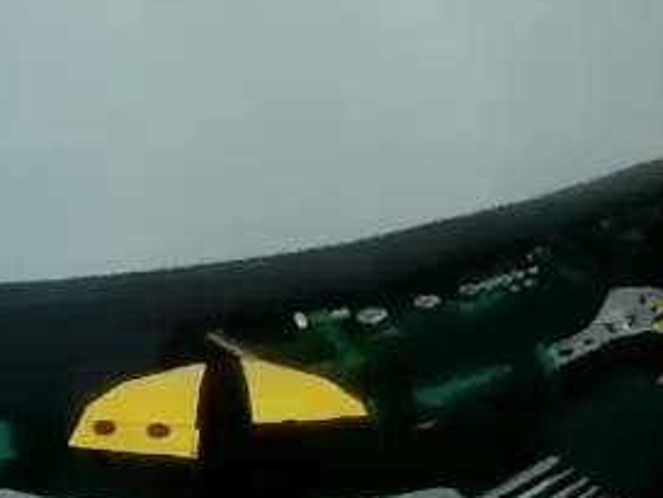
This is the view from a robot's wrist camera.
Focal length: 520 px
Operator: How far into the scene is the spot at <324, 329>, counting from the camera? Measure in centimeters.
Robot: 28.0 cm
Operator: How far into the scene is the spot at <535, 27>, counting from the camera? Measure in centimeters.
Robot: 56.8 cm
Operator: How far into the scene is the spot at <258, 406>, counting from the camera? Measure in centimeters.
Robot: 8.9 cm
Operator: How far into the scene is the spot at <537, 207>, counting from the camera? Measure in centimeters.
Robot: 53.8 cm
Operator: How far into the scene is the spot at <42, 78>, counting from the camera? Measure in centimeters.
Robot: 43.3 cm
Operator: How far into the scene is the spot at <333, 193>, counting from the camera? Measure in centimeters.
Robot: 54.8 cm
